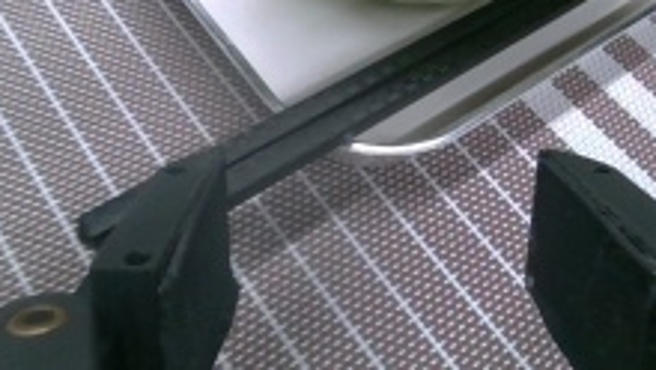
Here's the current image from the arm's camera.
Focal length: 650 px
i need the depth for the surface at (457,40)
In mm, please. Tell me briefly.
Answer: Approximately 159 millimeters.
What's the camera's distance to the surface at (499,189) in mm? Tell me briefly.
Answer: Estimated at 159 millimeters.
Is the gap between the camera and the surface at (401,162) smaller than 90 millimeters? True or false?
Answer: False
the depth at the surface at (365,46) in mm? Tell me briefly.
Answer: 175 millimeters.
